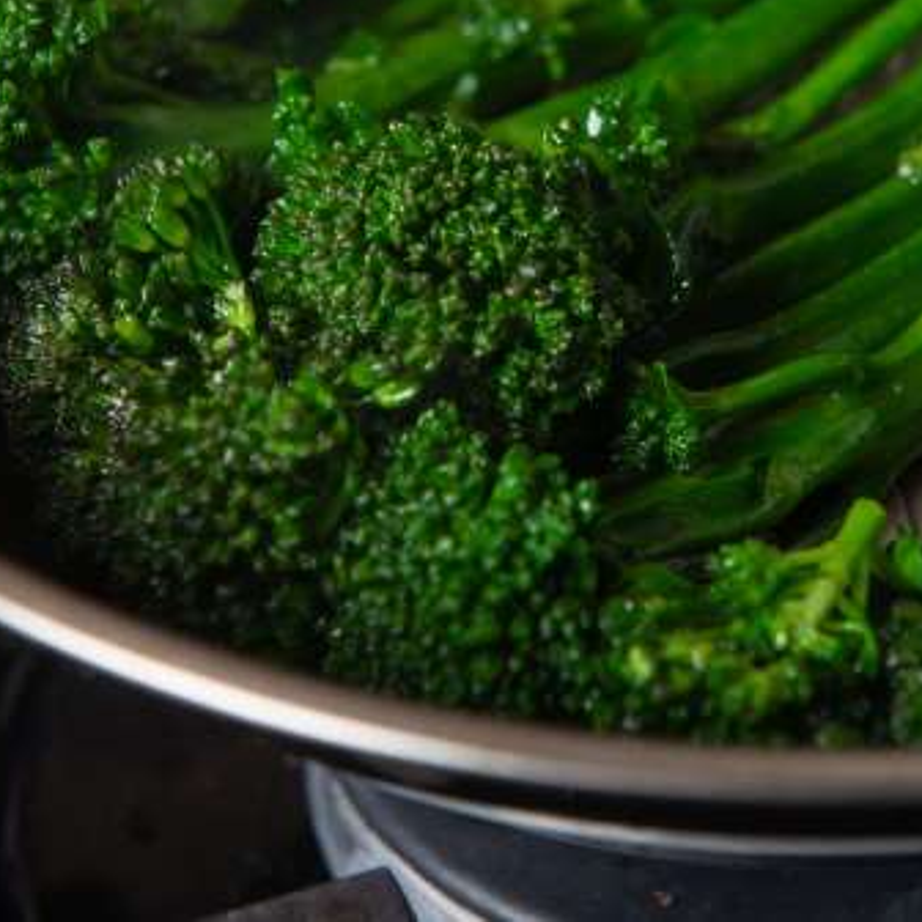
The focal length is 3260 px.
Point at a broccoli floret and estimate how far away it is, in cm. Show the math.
Position in the image: (179, 418)
Edge pixels: (119, 182), (267, 648)
Size in pixels = √((267 − 119)² + (648 − 182)²) = 489 px
Actual size ≈ 5.3 cm
Depth = focal length × actual size / size in pixels = 3260 × 5.3 / 489 = 35.3 cm
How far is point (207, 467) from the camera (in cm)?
34.6
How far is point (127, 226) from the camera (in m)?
0.369
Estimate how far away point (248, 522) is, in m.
0.345
